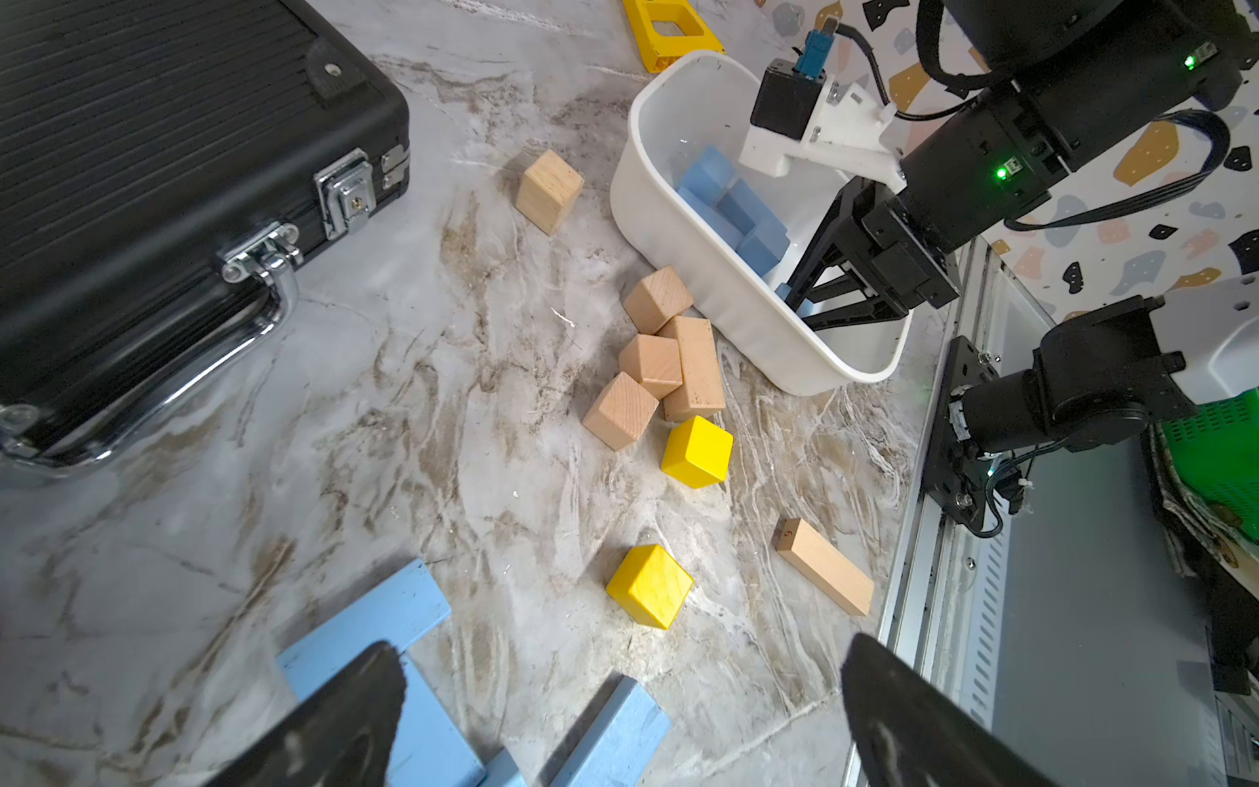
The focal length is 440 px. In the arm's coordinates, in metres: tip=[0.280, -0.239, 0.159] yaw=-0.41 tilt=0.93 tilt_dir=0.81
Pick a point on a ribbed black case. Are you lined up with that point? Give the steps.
Ribbed black case: at (138, 172)
Going straight down, the gripper lands at: (500, 626)
Error right in the picture ~ -0.153 m
Error up in the picture ~ 0.143 m
Picture right, in the arm's axes = (cos(yaw), sin(yaw)) = (cos(-0.41), sin(-0.41)) = (0.917, -0.399)
Picture up, in the arm's axes = (-sin(yaw), cos(yaw)) = (0.399, 0.917)
Move = error right * picture right + error up * picture up = -0.153 * (0.917, -0.399) + 0.143 * (0.399, 0.917) = (-0.083, 0.192) m
Target = tip + move = (0.280, -0.239) + (-0.083, 0.192) = (0.197, -0.047) m
Distance to move = sqrt((-0.083)**2 + 0.192**2) = 0.209 m
Lined up (within 0.02 m)? 0.209 >= 0.02, so no
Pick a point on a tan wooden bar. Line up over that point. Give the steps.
Tan wooden bar: at (825, 566)
Going straight down, the gripper lands at: (500, 626)
Error right in the picture ~ 0.212 m
Error up in the picture ~ 0.030 m
Picture right, in the arm's axes = (cos(yaw), sin(yaw)) = (cos(-0.41), sin(-0.41)) = (0.917, -0.399)
Picture up, in the arm's axes = (-sin(yaw), cos(yaw)) = (0.399, 0.917)
Move = error right * picture right + error up * picture up = 0.212 * (0.917, -0.399) + 0.030 * (0.399, 0.917) = (0.206, -0.057) m
Target = tip + move = (0.280, -0.239) + (0.206, -0.057) = (0.486, -0.296) m
Distance to move = sqrt(0.206**2 + (-0.057)**2) = 0.214 m
Lined up already (within 0.02 m)? 0.214 >= 0.02, so no
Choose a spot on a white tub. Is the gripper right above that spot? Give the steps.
White tub: at (646, 217)
Going straight down, the gripper lands at: (500, 626)
Error right in the picture ~ 0.065 m
Error up in the picture ~ 0.230 m
Picture right, in the arm's axes = (cos(yaw), sin(yaw)) = (cos(-0.41), sin(-0.41)) = (0.917, -0.399)
Picture up, in the arm's axes = (-sin(yaw), cos(yaw)) = (0.399, 0.917)
Move = error right * picture right + error up * picture up = 0.065 * (0.917, -0.399) + 0.230 * (0.399, 0.917) = (0.151, 0.185) m
Target = tip + move = (0.280, -0.239) + (0.151, 0.185) = (0.431, -0.054) m
Distance to move = sqrt(0.151**2 + 0.185**2) = 0.239 m
Lined up (within 0.02 m)? 0.239 >= 0.02, so no
